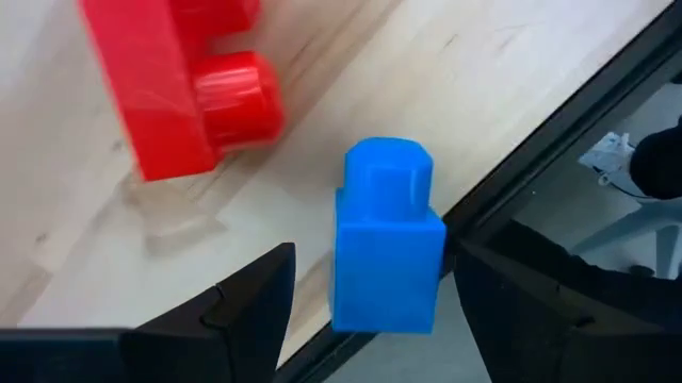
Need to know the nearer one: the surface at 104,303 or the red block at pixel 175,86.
The red block at pixel 175,86
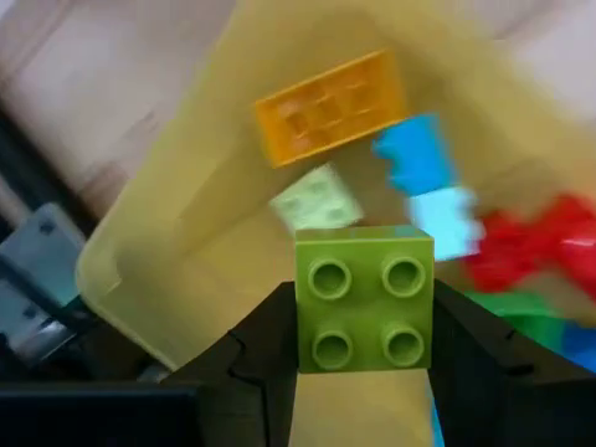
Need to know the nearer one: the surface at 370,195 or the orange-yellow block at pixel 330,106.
The orange-yellow block at pixel 330,106
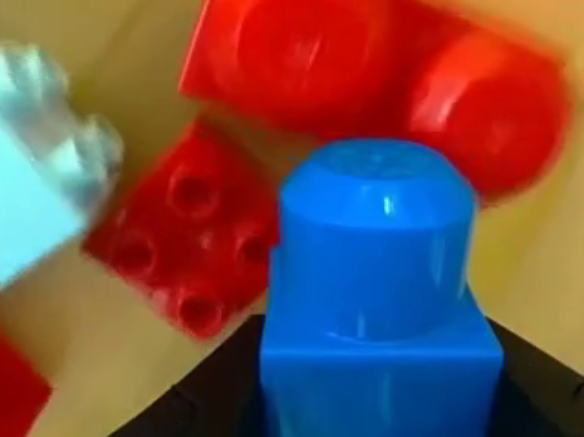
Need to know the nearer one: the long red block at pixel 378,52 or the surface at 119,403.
The long red block at pixel 378,52
